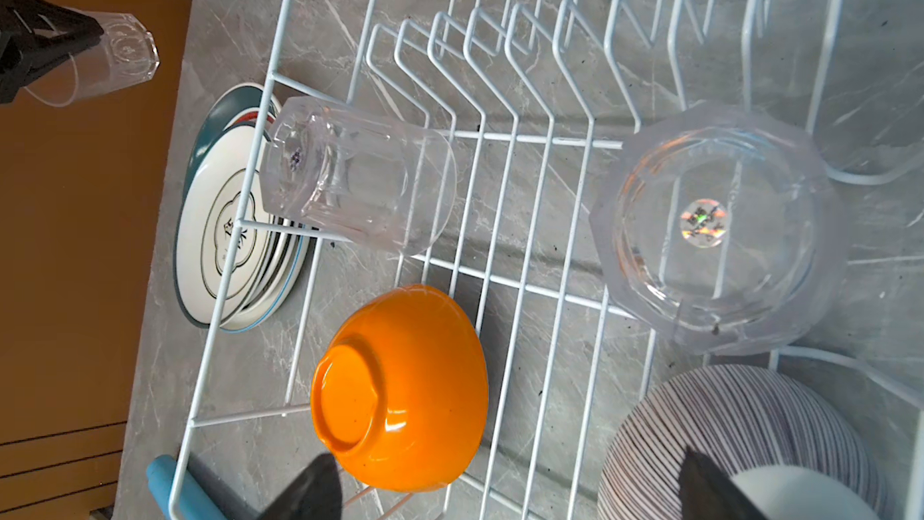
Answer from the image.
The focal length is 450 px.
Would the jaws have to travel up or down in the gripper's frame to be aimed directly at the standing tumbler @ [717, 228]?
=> up
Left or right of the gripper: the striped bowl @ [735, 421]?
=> right
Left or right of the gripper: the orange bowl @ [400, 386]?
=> left
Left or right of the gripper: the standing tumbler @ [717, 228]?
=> right
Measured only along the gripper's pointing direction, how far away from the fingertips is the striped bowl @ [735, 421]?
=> 1.9 in
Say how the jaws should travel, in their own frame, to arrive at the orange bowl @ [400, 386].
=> 2.1 in left; 3.5 in down; 4.3 in forward
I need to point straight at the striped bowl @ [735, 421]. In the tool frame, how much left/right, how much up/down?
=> 3.2 in right; 1.7 in down
